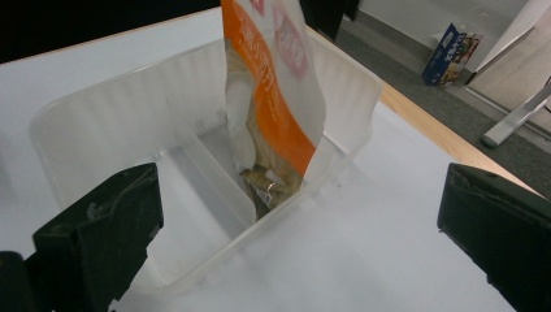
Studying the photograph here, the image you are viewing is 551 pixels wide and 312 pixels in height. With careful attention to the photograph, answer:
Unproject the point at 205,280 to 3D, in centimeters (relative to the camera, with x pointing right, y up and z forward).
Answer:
(-5.3, -9.6, 21.6)

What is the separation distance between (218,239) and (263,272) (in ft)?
0.149

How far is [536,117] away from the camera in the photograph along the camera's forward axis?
132.8cm

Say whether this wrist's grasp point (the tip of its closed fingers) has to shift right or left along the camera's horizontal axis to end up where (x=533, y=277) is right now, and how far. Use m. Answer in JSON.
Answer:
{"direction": "right", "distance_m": 0.046}

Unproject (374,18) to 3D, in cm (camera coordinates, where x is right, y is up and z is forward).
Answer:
(58.6, 80.3, 164.9)

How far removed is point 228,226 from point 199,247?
0.028m

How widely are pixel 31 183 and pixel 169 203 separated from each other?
126mm

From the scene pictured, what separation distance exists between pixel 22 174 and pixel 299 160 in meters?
0.263

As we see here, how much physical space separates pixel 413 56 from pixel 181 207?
165.3 centimetres

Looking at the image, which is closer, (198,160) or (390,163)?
(198,160)

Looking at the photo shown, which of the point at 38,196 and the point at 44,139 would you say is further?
the point at 38,196

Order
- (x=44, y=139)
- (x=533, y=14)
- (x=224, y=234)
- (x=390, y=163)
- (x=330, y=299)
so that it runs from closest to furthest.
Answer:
(x=44, y=139) → (x=330, y=299) → (x=224, y=234) → (x=390, y=163) → (x=533, y=14)

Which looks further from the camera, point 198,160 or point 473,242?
point 198,160

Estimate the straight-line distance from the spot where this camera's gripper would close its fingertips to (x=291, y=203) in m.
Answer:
0.110

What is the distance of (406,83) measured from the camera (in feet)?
4.672

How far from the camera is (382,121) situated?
33.3 centimetres

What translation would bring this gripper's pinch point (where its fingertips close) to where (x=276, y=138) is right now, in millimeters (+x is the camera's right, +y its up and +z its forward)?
(-8, 17, 56)

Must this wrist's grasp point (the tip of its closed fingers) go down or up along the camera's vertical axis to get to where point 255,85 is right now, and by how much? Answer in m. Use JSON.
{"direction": "up", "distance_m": 0.057}

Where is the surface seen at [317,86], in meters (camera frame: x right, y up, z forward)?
(0.021, 0.034, 0.138)

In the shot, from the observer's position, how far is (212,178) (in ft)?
0.855

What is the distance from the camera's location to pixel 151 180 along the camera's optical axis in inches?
3.12

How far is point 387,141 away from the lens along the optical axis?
0.315 metres

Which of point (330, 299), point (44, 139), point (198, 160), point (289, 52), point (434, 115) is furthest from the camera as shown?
point (434, 115)

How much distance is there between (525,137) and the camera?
1.268 meters

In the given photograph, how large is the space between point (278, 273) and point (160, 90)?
0.180 m

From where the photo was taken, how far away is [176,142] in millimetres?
284

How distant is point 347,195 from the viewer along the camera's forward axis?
270mm
